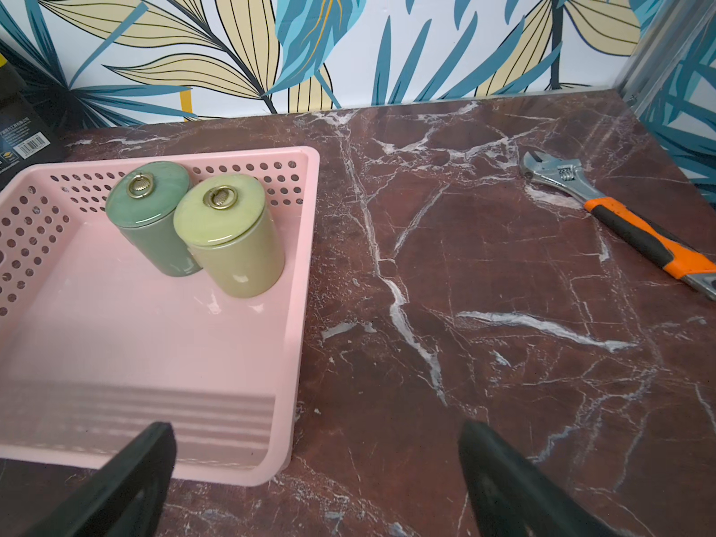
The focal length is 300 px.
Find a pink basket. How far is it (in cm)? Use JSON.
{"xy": [55, 345], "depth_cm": 30.5}
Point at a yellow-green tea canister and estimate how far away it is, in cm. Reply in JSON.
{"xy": [222, 217], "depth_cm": 23.8}
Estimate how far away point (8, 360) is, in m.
0.303
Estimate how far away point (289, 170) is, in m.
0.309
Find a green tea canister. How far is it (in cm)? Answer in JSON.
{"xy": [148, 193], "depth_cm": 26.7}
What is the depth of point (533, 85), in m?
0.456
